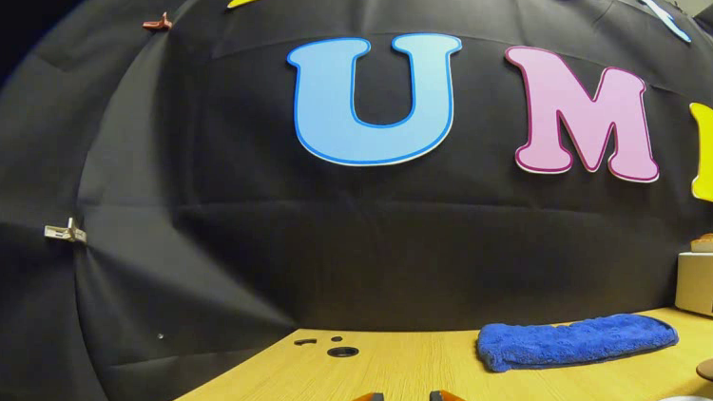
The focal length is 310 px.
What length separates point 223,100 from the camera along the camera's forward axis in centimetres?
58.7

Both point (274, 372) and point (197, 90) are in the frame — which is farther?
point (197, 90)

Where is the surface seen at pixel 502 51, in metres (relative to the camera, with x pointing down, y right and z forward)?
(-0.369, 0.275, 0.512)

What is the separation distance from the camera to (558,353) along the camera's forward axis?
1.012ft

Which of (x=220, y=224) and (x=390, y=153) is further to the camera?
(x=220, y=224)

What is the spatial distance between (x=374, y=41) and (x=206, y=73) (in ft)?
1.25

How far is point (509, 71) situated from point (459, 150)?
0.751 feet

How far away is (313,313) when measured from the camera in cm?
57.7

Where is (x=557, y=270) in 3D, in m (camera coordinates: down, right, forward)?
(0.140, 0.390, 0.484)

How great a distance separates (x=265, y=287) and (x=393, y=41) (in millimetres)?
618

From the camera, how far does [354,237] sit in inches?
21.70

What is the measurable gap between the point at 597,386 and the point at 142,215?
32.38 inches

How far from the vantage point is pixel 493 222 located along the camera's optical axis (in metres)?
0.51

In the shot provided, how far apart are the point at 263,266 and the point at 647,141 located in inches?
34.71

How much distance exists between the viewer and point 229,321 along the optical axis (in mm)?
558

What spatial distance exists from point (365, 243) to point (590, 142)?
50.3 centimetres

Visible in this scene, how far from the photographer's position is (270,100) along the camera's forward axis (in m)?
0.57

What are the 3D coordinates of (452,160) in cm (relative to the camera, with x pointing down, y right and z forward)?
(-8.6, 16.7, 51.8)

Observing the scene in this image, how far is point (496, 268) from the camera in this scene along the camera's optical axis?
0.51 m

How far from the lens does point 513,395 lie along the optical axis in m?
0.24
